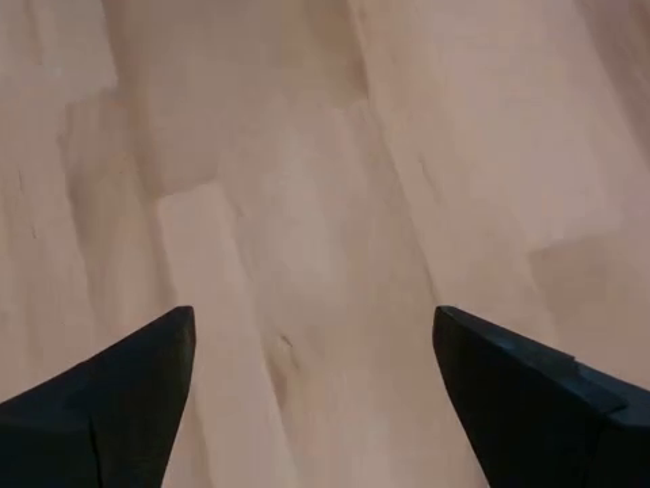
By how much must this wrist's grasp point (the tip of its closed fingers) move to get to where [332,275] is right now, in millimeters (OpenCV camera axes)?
(5, -3, 123)

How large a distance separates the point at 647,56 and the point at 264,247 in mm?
214

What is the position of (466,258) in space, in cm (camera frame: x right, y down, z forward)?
(7.0, 0.7, 22.9)

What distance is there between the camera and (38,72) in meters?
0.262

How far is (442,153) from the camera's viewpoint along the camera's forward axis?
0.236 metres

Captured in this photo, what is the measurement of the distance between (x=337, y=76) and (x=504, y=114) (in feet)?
0.293

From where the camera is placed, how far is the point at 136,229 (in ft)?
0.799

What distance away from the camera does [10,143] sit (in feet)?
0.845

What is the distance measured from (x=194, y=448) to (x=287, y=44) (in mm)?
229

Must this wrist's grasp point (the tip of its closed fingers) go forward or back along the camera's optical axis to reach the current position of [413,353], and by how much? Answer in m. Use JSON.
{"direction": "forward", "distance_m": 0.115}

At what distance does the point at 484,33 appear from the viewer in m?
0.243

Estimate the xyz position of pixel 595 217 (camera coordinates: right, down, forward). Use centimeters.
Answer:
(13.0, -1.3, 22.7)

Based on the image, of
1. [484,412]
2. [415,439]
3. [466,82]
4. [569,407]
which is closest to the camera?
[569,407]

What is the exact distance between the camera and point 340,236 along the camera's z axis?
0.769 ft

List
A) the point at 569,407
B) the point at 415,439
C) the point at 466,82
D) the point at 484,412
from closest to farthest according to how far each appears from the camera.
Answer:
the point at 569,407 < the point at 484,412 < the point at 415,439 < the point at 466,82

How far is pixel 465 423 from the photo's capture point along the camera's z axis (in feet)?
0.317

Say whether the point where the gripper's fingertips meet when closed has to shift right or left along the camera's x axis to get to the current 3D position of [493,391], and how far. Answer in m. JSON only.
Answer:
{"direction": "right", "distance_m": 0.033}

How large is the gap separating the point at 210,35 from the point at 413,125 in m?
0.131

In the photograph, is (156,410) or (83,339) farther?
(83,339)

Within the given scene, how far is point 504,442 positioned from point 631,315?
17.6 centimetres

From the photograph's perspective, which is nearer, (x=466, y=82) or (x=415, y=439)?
(x=415, y=439)

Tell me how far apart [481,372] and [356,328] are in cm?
14.0

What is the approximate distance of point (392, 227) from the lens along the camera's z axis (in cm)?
23.3

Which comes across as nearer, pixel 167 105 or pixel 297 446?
pixel 297 446

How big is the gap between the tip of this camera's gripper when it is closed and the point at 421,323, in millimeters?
128

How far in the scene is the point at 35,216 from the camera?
0.249 metres

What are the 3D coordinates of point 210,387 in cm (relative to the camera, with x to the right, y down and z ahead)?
(-6.1, 7.6, 22.9)
